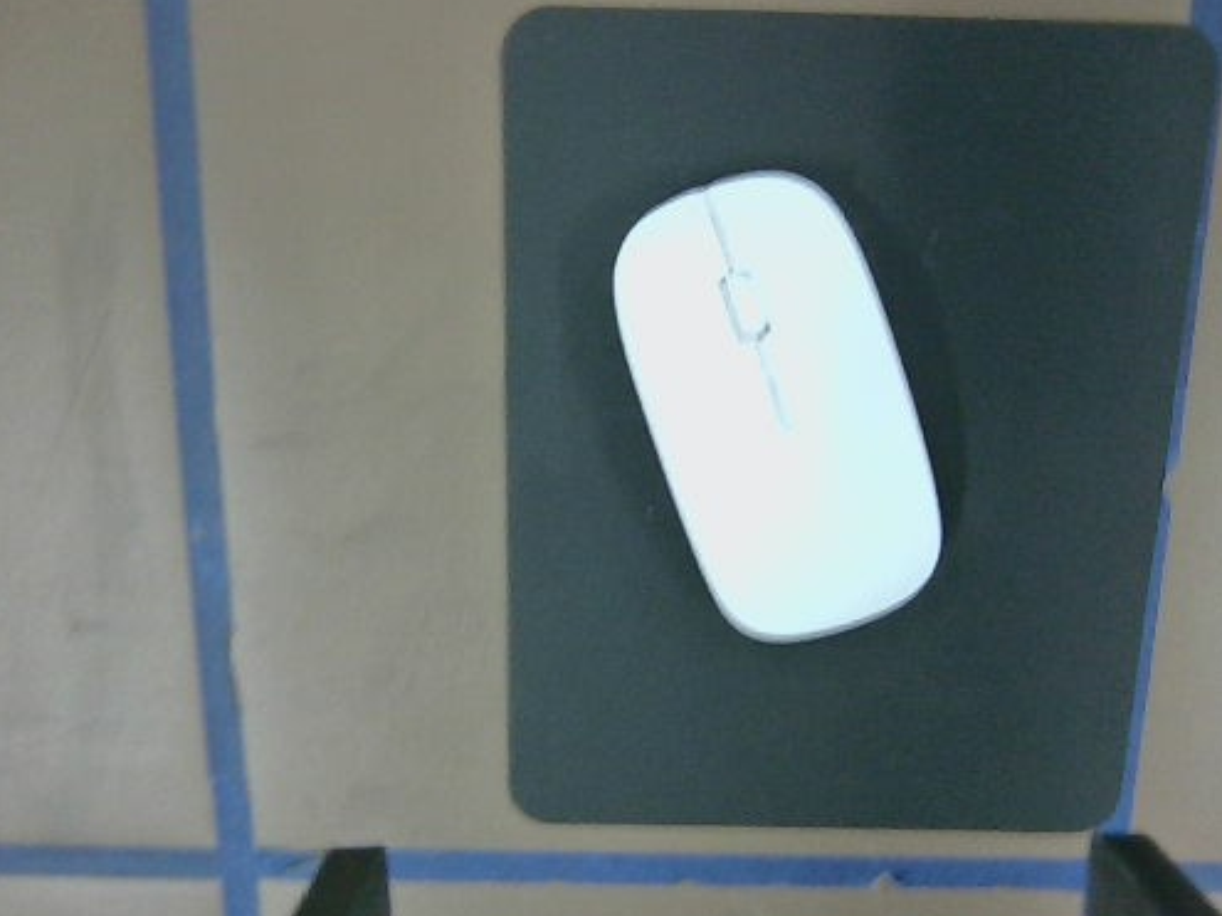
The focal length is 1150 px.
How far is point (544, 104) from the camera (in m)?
0.264
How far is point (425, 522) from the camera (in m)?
0.288
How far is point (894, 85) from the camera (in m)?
0.264
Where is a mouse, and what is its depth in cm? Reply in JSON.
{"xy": [766, 366], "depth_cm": 25.5}
